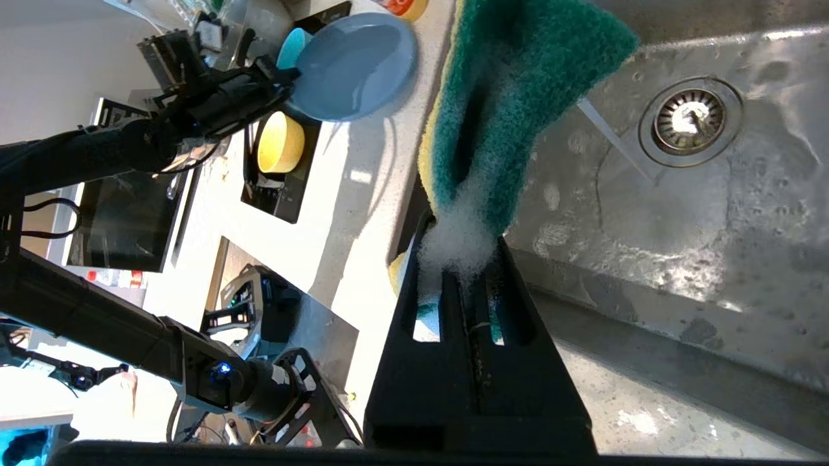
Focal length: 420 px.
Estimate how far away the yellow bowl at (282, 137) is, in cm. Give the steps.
Physical size ≈ 10.8 cm
Opposite edges: (275, 172), (287, 116)
Size in pixels = √((287 - 275)² + (172 - 116)²) = 57 px
Distance from the camera = focal length · physical size / size in pixels = 420 · 10.8 / 57 = 79.6 cm
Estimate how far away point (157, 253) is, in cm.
136.5
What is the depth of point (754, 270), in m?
0.453
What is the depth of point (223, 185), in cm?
115.0
